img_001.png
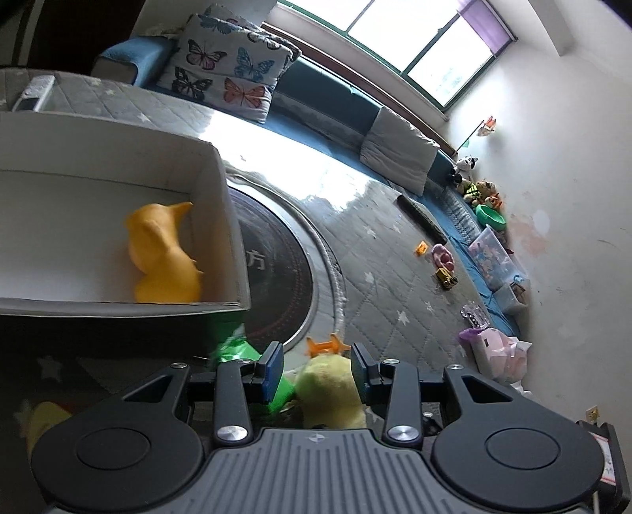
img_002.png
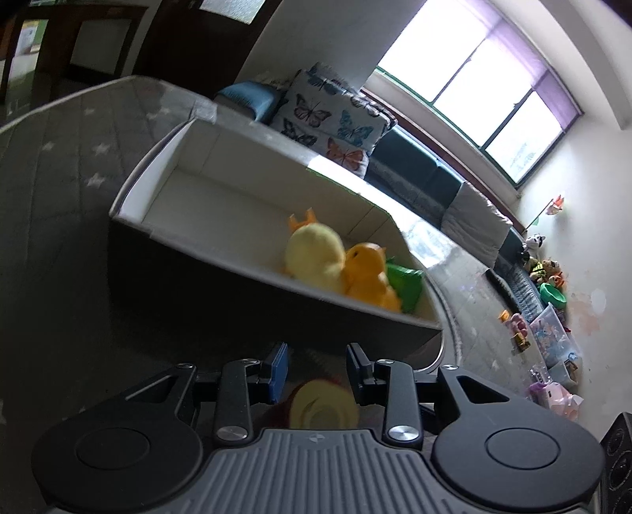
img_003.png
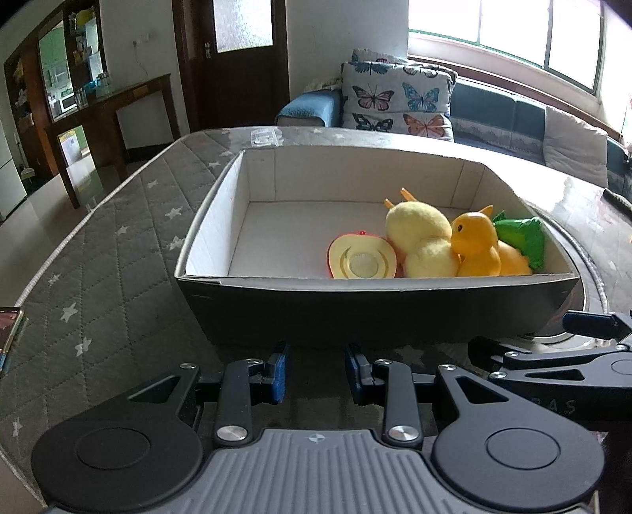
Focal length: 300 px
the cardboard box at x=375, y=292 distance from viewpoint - 14.9 cm
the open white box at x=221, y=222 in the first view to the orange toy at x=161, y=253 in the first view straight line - 5.4 cm
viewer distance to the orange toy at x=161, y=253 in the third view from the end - 17.5 cm
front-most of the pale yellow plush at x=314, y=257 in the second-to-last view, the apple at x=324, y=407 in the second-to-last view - The apple
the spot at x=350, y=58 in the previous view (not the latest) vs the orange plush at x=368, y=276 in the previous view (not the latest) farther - The spot at x=350, y=58 in the previous view (not the latest)
